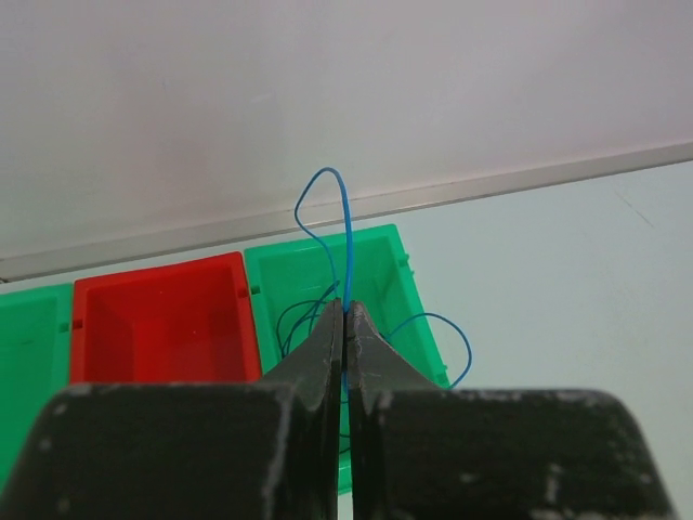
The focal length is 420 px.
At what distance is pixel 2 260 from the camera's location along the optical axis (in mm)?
400

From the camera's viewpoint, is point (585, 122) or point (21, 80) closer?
point (21, 80)

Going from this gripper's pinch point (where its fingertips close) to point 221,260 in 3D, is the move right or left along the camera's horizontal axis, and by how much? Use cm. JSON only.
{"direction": "left", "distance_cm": 9.5}

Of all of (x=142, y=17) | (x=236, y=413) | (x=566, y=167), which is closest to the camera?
(x=236, y=413)

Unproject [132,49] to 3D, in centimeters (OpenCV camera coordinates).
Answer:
(-13.1, -12.9, 25.2)

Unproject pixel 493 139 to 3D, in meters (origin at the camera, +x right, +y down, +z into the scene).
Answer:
(0.141, -0.123, 0.416)

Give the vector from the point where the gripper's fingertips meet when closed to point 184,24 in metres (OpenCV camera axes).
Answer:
(-0.095, -0.158, 0.097)

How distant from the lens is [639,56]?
1.178 feet

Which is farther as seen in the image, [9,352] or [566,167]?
[566,167]

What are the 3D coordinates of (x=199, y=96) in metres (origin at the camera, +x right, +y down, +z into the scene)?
(-0.105, -0.116, 0.294)

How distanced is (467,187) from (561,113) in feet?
0.372

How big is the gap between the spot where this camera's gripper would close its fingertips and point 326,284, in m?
0.226

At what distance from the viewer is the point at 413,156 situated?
41.2 cm

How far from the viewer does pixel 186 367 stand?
35.4 centimetres

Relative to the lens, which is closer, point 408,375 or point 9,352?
point 408,375

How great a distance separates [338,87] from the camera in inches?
12.40

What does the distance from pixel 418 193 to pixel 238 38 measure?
25.1cm

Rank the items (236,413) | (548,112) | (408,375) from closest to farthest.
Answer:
(236,413), (408,375), (548,112)

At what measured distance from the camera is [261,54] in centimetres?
27.6

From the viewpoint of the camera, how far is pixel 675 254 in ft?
1.420

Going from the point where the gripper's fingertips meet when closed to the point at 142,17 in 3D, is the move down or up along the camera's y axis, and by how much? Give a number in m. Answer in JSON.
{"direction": "up", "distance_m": 0.157}

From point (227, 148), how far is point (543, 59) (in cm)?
26.4

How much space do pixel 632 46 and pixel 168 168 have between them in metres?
0.398

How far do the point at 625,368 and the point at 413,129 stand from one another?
0.286m

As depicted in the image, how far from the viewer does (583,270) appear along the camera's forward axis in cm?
41.8

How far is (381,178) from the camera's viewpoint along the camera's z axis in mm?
432

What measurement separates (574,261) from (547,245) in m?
0.030
